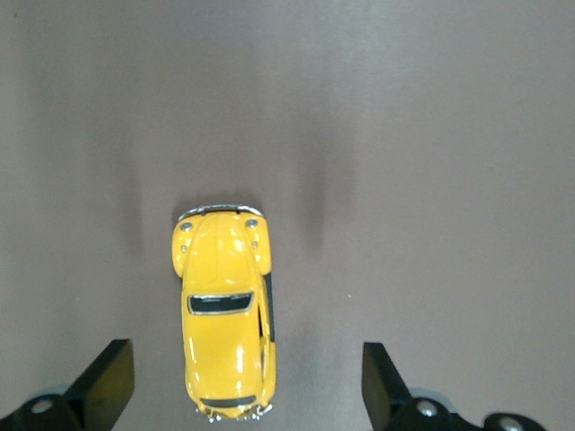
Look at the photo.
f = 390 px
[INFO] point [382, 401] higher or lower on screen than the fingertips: Lower
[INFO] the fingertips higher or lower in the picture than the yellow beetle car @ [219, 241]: Lower
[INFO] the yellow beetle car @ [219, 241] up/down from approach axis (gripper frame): Up by 4.5 centimeters
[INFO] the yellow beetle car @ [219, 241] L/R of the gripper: Left
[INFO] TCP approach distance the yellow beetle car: 0.9 centimeters
